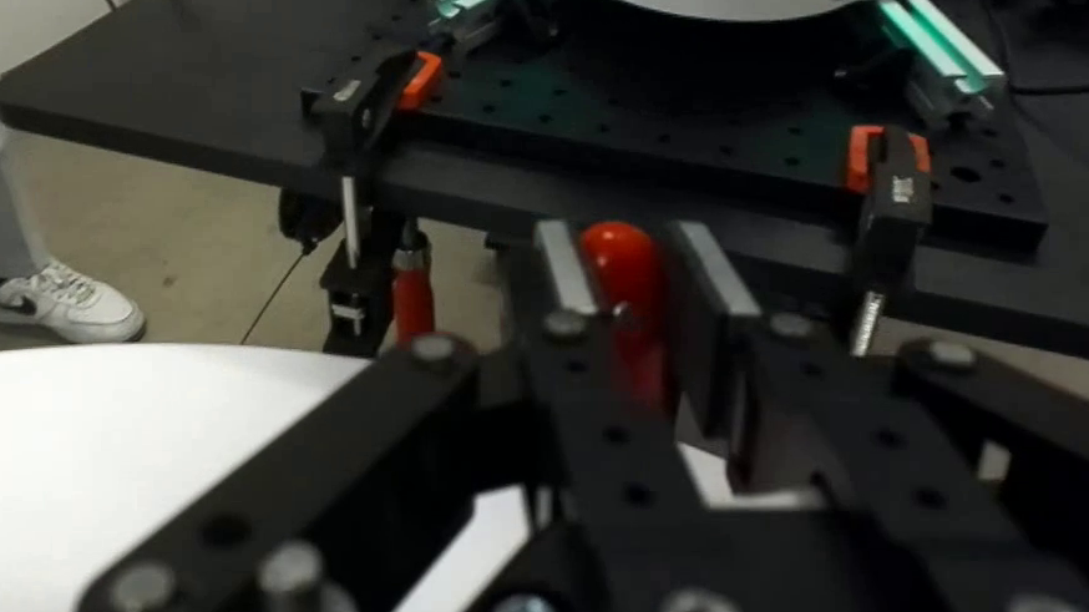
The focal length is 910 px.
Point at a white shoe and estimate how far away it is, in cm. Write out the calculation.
Pixel: (65, 299)
Endpoints: (53, 333), (70, 266)
Size in the image = √((70 - 53)² + (333 - 266)²) = 69 px
True size ≈ 10.8 cm
Distance from the camera = focal length × true size / size in the image = 910 × 10.8 / 69 = 142.4 cm
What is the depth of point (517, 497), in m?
0.33
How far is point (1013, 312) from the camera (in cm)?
31.1
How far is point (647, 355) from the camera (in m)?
0.16
